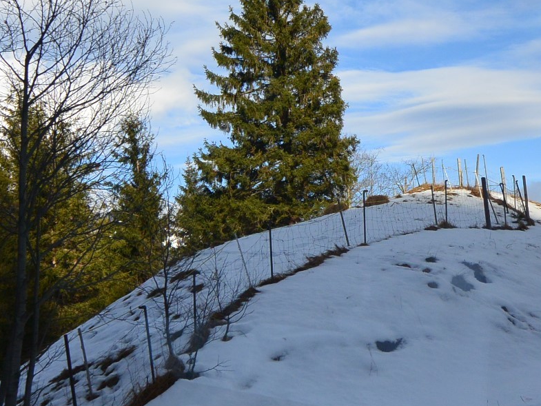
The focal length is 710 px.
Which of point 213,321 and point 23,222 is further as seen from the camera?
point 213,321

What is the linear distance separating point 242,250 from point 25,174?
11.2 meters

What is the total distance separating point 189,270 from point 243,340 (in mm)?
4396

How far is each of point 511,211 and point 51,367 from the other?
1872cm

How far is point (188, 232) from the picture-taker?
27.0 meters

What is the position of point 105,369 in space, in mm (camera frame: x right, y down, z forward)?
(-3328, 3373, 15889)

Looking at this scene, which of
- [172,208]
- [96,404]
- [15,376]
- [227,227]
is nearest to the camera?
[15,376]

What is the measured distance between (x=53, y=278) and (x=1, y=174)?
7.07 meters

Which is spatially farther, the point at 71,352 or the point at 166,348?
the point at 71,352

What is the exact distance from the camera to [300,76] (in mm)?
28946

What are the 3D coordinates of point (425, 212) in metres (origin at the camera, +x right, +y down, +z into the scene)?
(6.16, 0.33, 27.52)

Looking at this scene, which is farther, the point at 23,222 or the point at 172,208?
the point at 172,208

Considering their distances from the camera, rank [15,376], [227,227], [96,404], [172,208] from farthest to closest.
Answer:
[227,227] → [172,208] → [96,404] → [15,376]

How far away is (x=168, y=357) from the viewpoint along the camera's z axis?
14.5 m

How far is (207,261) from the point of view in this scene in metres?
21.5

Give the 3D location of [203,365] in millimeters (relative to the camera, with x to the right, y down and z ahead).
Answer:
(-1179, 3019, 14270)

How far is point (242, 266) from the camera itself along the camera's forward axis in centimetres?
2017

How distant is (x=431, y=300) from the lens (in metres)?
17.4

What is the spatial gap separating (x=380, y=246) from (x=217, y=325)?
705cm

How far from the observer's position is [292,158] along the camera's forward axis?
93.5 feet

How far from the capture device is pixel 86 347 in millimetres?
17953

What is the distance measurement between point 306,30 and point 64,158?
2073cm

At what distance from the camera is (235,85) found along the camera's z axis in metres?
29.5
